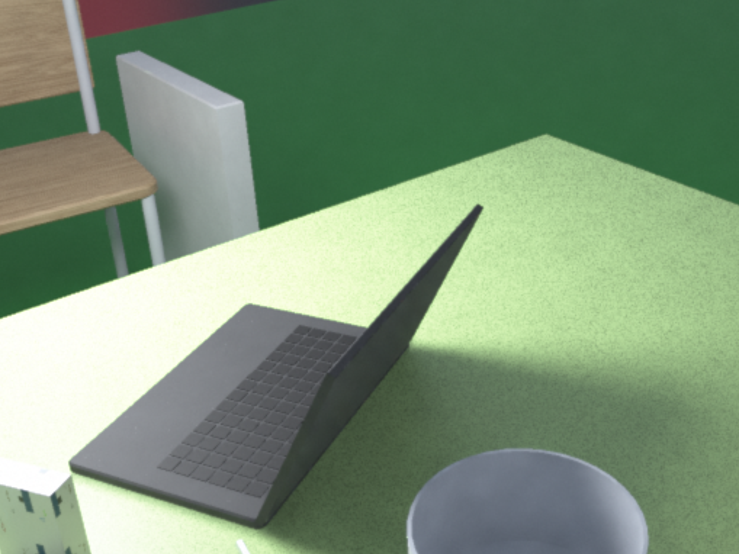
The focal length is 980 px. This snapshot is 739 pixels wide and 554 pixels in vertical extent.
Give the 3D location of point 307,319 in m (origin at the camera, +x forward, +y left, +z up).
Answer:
(1.129, 0.071, -0.049)

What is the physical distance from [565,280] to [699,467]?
359mm

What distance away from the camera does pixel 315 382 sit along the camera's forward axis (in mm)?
1017

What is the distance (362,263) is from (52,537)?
57.6 cm

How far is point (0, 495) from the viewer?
793 mm

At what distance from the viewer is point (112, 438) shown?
95.7cm

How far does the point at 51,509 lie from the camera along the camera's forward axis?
778mm

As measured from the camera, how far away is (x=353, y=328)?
3.629 feet

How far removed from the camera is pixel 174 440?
3.114 ft

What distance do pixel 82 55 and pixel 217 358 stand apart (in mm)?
1436

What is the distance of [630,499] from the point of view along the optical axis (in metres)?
0.717

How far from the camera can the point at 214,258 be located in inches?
51.25

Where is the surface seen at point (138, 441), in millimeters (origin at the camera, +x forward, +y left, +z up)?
(951, 220, -157)

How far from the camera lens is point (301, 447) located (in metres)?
0.776

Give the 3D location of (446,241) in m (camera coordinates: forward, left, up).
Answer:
(0.902, -0.071, 0.033)
